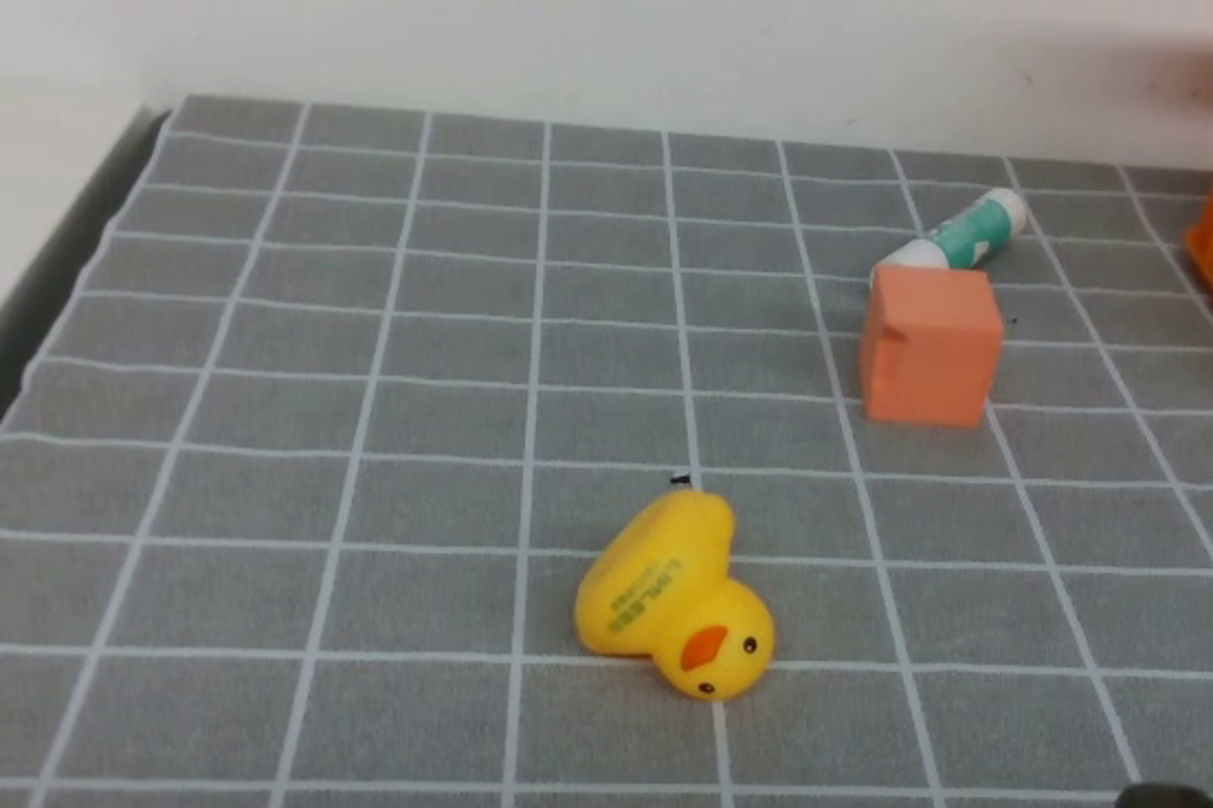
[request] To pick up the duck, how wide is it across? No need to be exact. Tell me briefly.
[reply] Roughly 4 centimetres.
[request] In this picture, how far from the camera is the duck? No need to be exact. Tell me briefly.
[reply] It's about 30 centimetres away.
